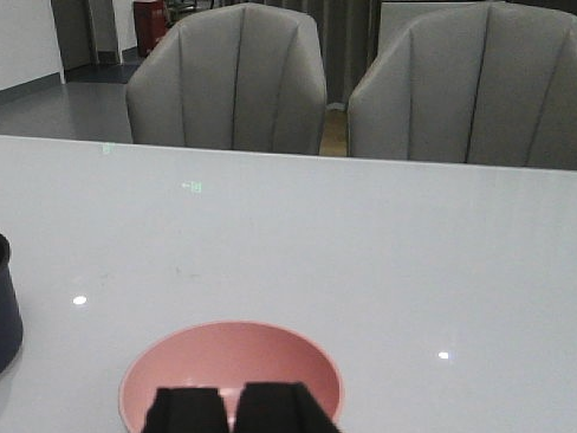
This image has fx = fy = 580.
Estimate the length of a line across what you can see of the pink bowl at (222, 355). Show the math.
Real size: about 13.2 cm
Edges: (121, 384), (335, 365)
Size in the image = sqrt((335 - 121)^2 + (384 - 365)^2) = 215 px
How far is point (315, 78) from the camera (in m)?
1.217
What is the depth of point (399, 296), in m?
0.534
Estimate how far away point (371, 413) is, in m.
0.404
